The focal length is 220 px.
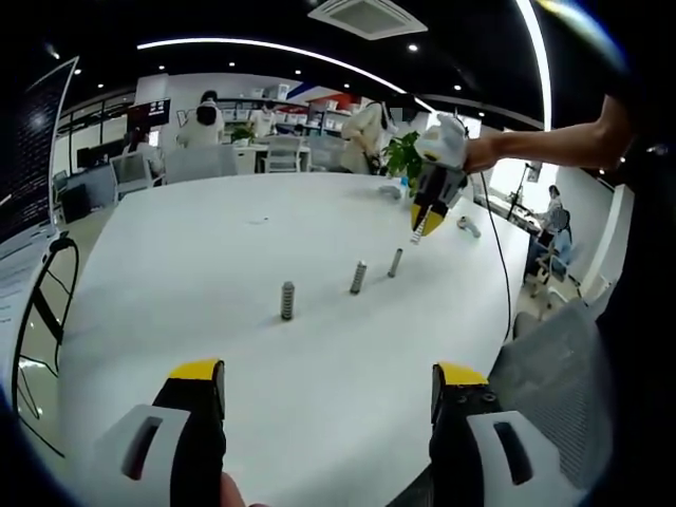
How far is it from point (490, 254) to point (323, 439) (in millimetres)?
780

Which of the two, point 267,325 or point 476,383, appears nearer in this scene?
point 476,383

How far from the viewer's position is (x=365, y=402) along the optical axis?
206mm

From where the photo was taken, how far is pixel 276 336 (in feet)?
0.873

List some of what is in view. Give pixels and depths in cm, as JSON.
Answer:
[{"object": "pins", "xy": [358, 277], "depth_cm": 34.6}]

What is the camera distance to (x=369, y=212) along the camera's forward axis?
748 mm

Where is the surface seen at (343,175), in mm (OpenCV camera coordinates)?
(70, -556, 1341)

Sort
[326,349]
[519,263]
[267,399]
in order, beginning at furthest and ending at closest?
[519,263], [326,349], [267,399]

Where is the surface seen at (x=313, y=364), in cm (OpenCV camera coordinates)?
(-2.3, 11.8, 24.0)

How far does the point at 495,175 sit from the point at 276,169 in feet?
15.991

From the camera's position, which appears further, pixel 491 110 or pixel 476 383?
pixel 491 110

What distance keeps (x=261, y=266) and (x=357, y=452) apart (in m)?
0.328

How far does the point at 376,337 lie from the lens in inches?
11.43

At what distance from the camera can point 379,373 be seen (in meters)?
0.241

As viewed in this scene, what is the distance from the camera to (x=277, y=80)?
400.3cm

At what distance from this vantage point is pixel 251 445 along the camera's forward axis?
5.71 inches

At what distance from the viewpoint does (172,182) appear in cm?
85.8

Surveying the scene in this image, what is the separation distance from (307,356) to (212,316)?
0.466 feet
